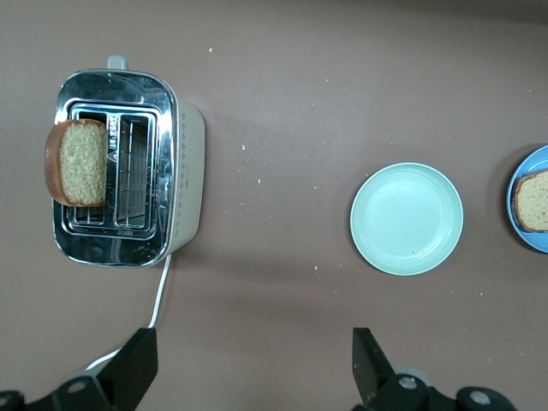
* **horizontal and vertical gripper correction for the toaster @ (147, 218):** left by 153 mm, then up by 28 mm
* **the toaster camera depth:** 418 mm
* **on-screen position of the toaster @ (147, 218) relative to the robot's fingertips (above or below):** above
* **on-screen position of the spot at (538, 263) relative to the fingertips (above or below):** above
